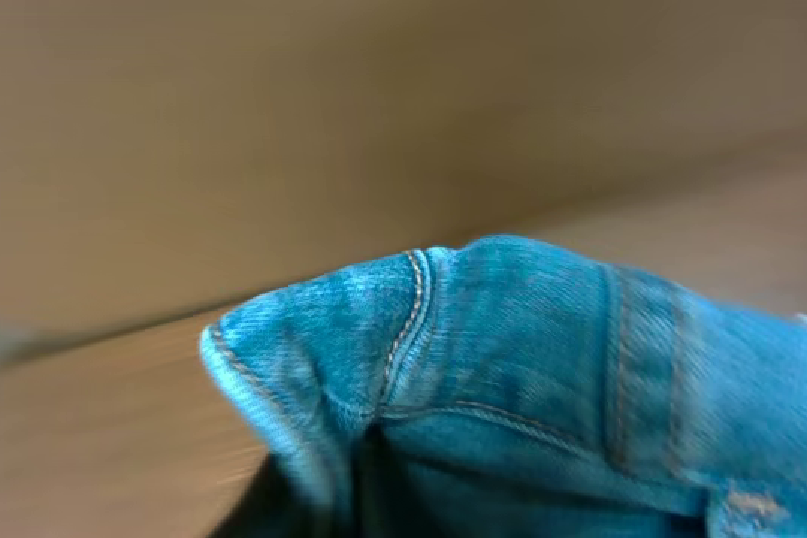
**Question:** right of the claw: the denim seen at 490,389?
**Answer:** Yes

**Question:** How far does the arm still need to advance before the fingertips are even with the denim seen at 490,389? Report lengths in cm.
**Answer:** The forward offset of the denim seen at 490,389 from the gripper's fingertips along the gripper's pointing direction is 2.7 centimetres.

